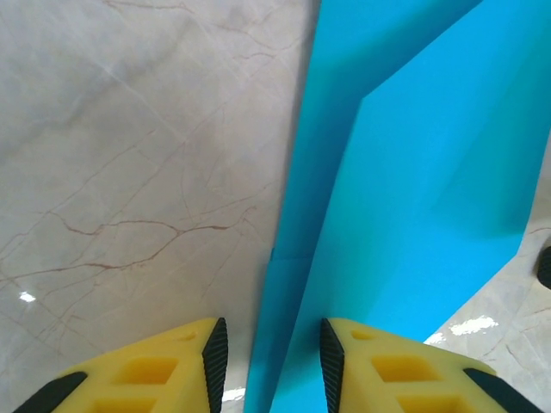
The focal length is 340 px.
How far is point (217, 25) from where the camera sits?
74 mm

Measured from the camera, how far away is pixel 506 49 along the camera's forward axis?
0.10 m

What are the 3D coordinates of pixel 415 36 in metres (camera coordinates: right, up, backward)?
(0.038, 0.044, -0.087)

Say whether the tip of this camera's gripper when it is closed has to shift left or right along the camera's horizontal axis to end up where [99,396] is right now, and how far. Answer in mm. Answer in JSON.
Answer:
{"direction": "left", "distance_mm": 30}

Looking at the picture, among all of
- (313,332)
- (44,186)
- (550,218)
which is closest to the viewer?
(44,186)

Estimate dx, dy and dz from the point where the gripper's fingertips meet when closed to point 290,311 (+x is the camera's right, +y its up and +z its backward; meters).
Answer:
(0.005, 0.006, -0.003)

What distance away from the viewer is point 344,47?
82 millimetres

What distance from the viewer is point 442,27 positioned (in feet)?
0.29

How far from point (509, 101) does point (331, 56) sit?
0.210ft

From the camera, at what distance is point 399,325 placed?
0.368 feet

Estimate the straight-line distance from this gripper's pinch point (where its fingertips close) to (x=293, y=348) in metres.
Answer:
0.009

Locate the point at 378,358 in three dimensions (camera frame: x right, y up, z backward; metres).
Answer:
(0.022, -0.031, -0.069)

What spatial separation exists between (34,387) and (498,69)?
0.498 feet

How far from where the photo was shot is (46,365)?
8.1 cm

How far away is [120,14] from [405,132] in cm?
7.4

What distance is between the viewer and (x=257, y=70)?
7.9 centimetres

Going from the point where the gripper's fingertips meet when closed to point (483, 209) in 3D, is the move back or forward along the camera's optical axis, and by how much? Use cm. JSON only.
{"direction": "forward", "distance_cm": 1.9}

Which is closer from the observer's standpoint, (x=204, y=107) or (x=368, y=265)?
(x=204, y=107)

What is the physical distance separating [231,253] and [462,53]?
84 mm

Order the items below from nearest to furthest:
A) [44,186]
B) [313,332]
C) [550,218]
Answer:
[44,186] → [313,332] → [550,218]

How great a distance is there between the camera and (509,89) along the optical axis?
0.10 metres

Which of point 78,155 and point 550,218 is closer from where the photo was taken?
point 78,155

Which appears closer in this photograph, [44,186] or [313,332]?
[44,186]

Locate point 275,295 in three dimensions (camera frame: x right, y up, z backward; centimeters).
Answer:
(0.1, -2.4, -9.4)

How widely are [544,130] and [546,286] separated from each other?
63mm

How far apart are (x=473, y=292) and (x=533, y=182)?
4.4cm

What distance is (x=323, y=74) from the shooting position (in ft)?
0.27
